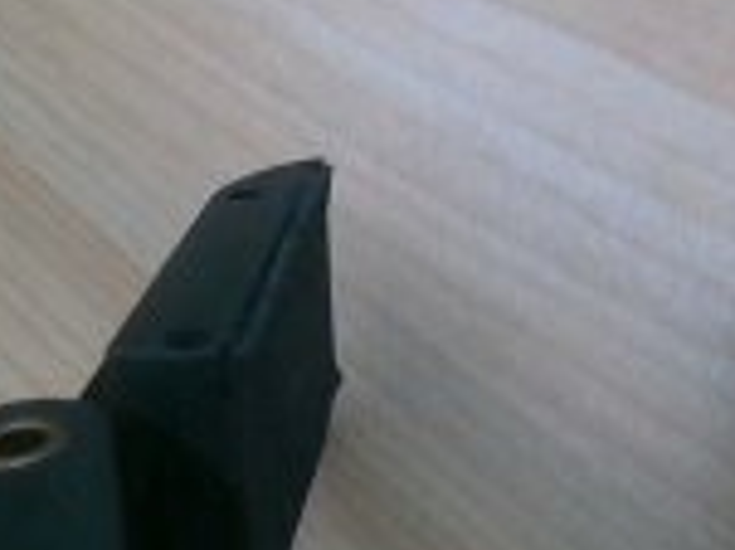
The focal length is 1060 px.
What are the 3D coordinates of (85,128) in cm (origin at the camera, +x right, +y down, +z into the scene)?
(-3.4, -1.8, 13.5)

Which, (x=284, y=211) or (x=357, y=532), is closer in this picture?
(x=284, y=211)

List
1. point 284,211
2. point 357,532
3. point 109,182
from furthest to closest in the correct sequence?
point 109,182 > point 357,532 > point 284,211

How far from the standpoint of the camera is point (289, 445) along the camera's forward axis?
8.2 centimetres

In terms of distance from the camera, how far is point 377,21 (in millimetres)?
136

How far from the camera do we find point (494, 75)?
0.13 metres

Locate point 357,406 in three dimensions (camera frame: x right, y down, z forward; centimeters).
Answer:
(-0.1, 1.4, 11.5)

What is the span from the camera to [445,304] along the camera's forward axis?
0.388ft

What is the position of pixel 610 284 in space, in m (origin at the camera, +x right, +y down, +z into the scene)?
(0.027, 0.001, 0.116)

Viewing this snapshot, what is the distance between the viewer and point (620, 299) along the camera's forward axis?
0.378 ft

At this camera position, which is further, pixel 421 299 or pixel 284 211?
pixel 421 299

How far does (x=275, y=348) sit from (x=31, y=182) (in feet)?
0.22

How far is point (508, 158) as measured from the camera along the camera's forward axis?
0.409 feet

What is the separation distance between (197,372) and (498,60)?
0.08 metres

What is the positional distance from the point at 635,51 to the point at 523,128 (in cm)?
1.8

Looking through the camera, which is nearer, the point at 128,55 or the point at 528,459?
the point at 528,459

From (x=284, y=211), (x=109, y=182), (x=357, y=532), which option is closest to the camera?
(x=284, y=211)

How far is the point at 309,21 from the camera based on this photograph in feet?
0.45

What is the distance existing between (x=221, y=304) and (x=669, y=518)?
55 millimetres

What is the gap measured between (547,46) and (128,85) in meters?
0.05

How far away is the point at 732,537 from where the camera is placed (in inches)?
4.06

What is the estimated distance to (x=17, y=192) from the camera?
132mm

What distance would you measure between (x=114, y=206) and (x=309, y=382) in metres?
0.05
